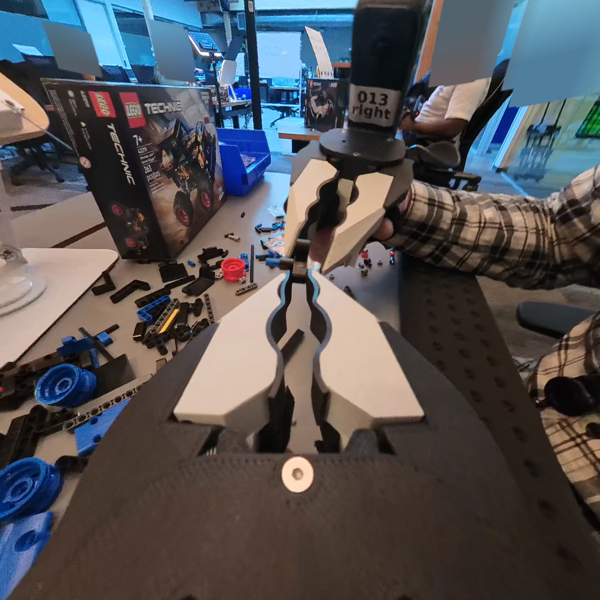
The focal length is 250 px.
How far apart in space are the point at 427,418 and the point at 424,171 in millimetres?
669

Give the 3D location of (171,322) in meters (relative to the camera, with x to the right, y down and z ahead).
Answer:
(-0.139, 0.024, 0.271)

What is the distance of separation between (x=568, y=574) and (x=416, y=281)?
24.8 cm

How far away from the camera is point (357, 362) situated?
3.08 inches

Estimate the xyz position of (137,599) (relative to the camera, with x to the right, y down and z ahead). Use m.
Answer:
(-0.023, 0.043, 0.036)

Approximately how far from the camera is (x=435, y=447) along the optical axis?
5.7cm

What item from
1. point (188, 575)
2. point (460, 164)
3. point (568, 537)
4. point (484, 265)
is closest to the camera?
point (188, 575)

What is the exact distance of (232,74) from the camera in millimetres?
2890

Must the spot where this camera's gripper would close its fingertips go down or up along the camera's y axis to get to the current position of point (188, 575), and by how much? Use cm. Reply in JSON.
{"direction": "down", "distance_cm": 5.7}

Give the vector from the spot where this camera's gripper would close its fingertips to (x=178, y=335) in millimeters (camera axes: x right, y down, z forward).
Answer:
(-123, 51, 103)

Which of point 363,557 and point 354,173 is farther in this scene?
point 354,173

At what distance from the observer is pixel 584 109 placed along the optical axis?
126.76 inches

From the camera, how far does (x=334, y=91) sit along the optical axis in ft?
4.678

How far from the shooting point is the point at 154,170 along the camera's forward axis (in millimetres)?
306

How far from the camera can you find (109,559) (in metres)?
0.039

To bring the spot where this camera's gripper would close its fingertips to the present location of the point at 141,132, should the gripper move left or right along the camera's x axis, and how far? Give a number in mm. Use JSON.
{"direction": "left", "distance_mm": 177}

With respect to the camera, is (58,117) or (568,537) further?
(58,117)

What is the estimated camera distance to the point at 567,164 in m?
3.380

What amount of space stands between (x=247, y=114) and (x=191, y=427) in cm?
459.7

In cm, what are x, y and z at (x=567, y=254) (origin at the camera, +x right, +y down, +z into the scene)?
(31.9, -5.5, 30.0)

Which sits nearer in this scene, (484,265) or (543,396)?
(543,396)

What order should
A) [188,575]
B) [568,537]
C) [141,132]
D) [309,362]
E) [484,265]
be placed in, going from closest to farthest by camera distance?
[188,575] → [568,537] → [309,362] → [141,132] → [484,265]

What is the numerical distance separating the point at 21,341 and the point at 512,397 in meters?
0.447

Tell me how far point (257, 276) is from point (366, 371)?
286mm

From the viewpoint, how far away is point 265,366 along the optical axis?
77 mm

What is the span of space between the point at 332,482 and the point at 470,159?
16.985 feet

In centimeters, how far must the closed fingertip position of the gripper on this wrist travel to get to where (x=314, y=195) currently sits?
6.2
